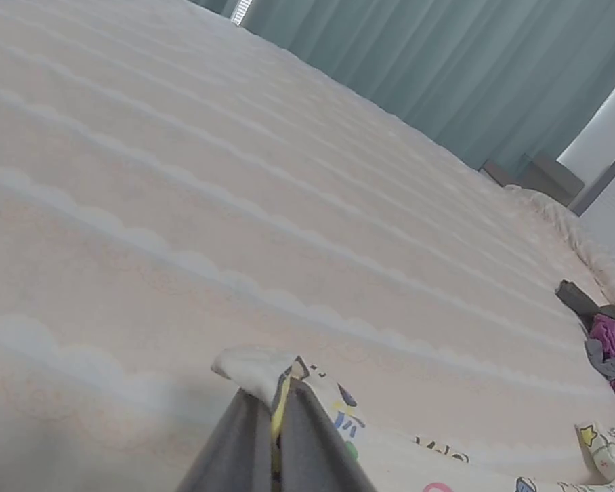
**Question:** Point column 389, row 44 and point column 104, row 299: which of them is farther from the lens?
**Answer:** point column 389, row 44

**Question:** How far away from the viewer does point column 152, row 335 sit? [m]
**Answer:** about 0.147 m

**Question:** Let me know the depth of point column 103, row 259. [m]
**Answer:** about 0.158 m

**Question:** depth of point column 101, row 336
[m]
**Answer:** about 0.132 m

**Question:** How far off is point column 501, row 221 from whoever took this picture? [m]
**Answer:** about 0.788 m

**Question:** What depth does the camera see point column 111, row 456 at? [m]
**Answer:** about 0.105 m

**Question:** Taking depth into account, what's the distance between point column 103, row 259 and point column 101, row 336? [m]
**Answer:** about 0.043 m

